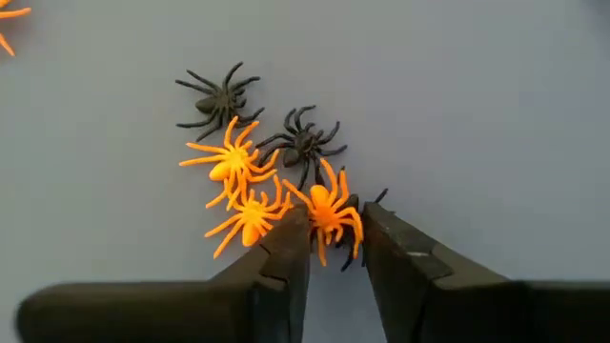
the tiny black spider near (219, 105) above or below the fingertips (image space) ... above
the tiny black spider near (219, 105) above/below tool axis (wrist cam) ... 3.7 cm up
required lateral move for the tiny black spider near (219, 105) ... left
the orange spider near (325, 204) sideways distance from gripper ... 0.3 cm to the left
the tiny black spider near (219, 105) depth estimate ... 12.4 cm
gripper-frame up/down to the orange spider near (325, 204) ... 0.9 cm up
